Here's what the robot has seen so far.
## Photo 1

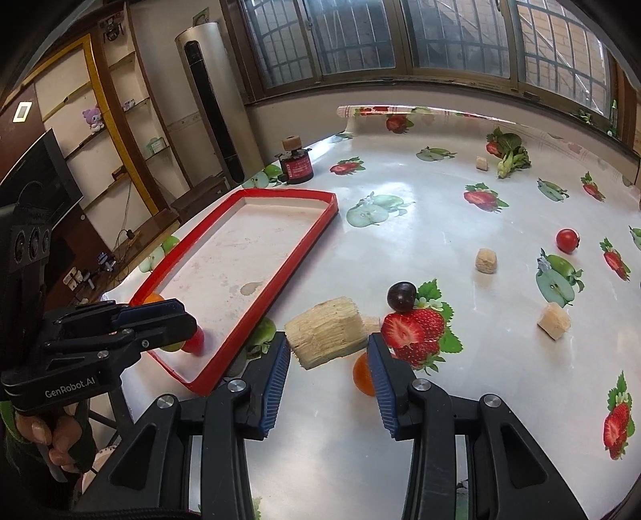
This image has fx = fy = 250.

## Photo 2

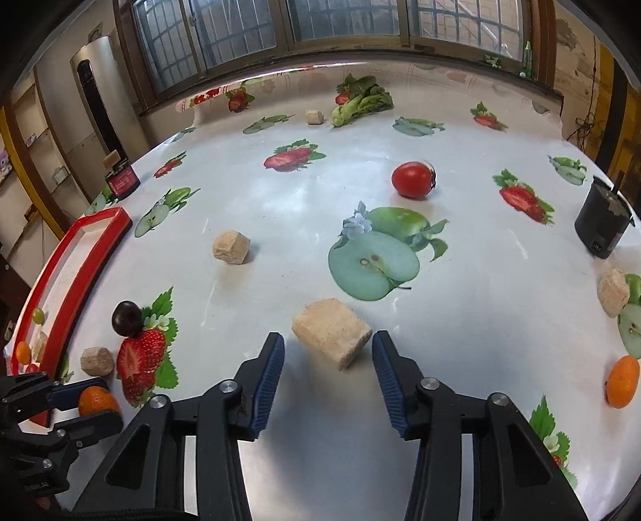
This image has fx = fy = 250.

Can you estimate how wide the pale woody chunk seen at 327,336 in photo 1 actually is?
It measures about 37 mm.
